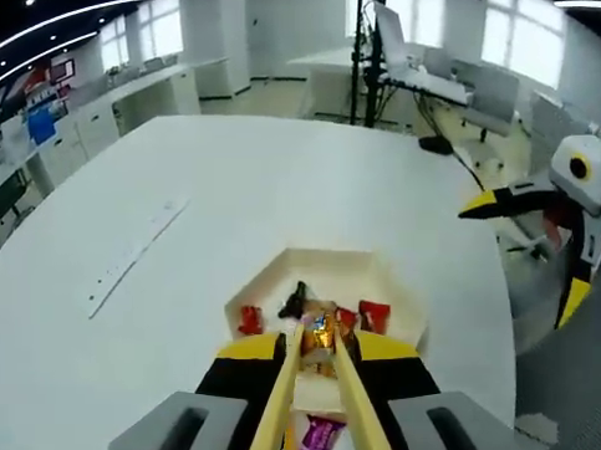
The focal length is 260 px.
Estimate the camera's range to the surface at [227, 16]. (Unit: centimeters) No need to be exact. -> 292 cm.
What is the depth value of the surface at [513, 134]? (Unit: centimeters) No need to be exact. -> 265 cm.
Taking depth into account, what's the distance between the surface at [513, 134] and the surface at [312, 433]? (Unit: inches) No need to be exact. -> 163 in.
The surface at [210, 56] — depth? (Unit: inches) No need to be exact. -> 131 in.
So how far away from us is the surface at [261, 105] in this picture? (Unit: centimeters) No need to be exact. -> 329 cm.
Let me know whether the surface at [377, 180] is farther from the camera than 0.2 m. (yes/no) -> Yes.
